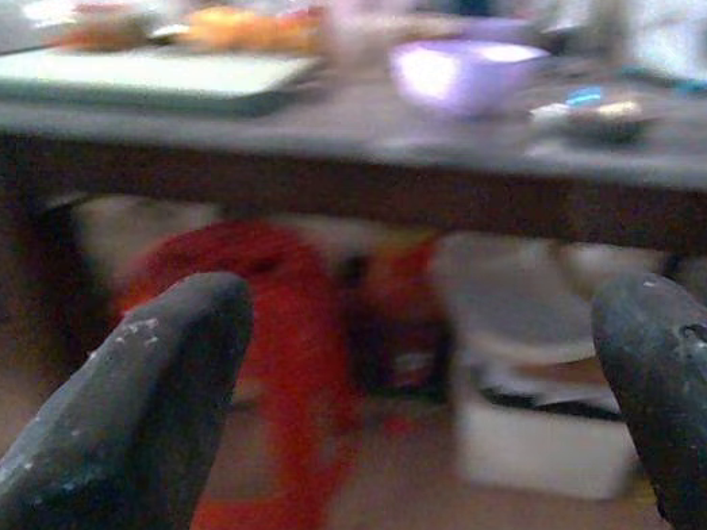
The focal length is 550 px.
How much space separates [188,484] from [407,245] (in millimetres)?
947

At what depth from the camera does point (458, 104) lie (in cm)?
50.7

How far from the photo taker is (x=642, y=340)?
0.262ft

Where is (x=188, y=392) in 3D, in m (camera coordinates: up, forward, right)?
(-0.017, 0.074, -0.022)

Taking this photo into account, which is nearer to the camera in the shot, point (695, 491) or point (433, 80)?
point (695, 491)

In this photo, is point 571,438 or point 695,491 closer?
point 695,491

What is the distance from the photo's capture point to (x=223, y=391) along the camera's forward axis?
9.0 cm

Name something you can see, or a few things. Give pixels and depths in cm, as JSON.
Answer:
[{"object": "white container", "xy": [548, 422], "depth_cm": 84.9}]

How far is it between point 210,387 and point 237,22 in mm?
747

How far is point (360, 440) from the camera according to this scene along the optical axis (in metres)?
0.96

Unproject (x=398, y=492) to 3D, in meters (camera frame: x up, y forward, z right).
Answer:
(-0.370, 0.884, 0.073)

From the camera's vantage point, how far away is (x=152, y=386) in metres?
0.07

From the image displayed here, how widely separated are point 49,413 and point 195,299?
0.081 ft

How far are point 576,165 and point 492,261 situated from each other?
22.51 inches

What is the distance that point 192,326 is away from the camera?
7.6 cm

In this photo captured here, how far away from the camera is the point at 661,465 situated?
0.07 meters

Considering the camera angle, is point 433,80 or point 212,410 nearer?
point 212,410

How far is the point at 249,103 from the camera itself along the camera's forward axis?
1.561 feet
